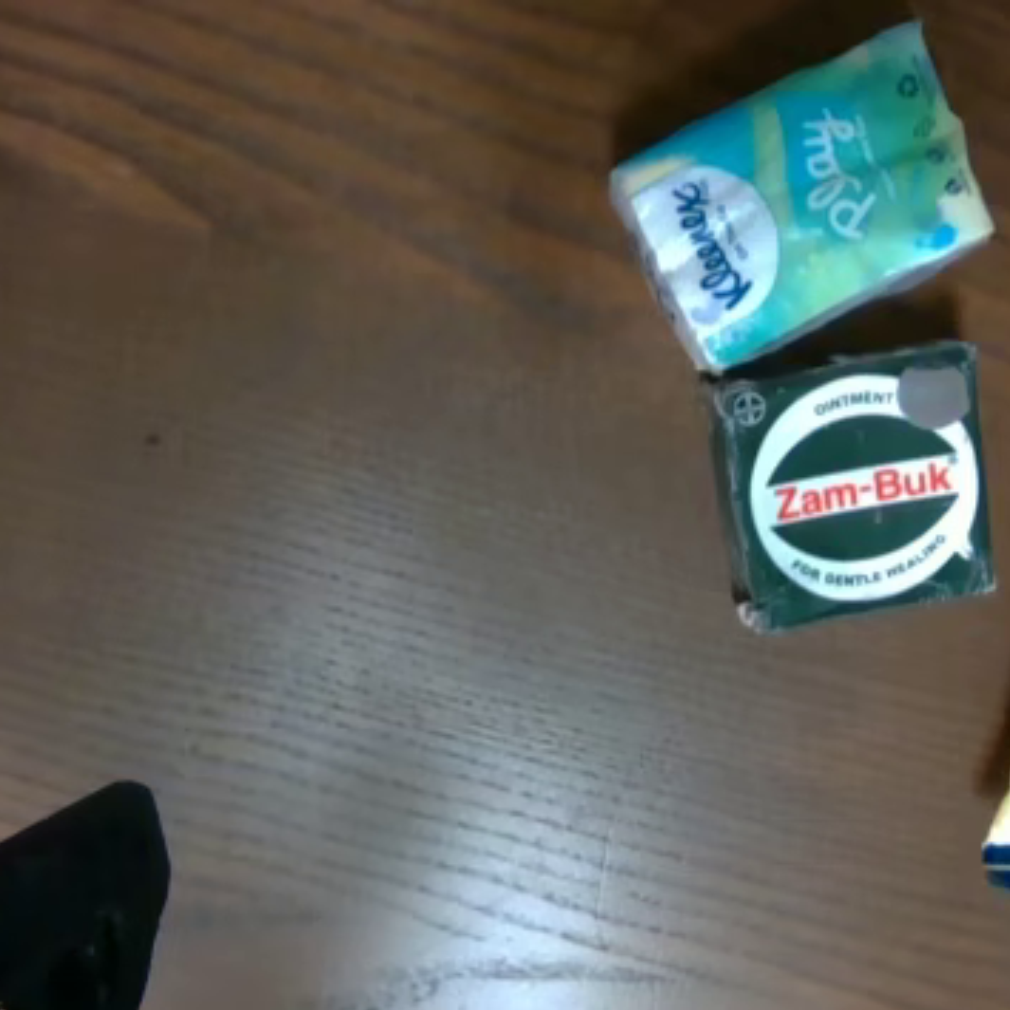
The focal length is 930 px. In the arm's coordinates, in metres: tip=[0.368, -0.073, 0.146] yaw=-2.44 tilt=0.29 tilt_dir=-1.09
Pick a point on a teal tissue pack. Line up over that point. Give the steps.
Teal tissue pack: at (800, 203)
Going straight down, the gripper lands at: (561, 538)
Error right in the image: about 0.052 m
Error up in the image: about 0.082 m
Image right, in the arm's axes = (cos(yaw), sin(yaw)) = (cos(-2.44), sin(-2.44)) = (-0.764, -0.645)
Image up, in the arm's axes = (-sin(yaw), cos(yaw)) = (0.645, -0.764)
Move = error right * image right + error up * image up = 0.052 * (-0.764, -0.645) + 0.082 * (0.645, -0.764) = (0.013, -0.096) m
Goal = tip + move = (0.368, -0.073) + (0.013, -0.096) = (0.381, -0.169) m
Length of the move = sqrt(0.013^2 + (-0.096)^2) = 0.097 m
Lined up before the move (within 0.02 m)? 0.097 >= 0.02, so no
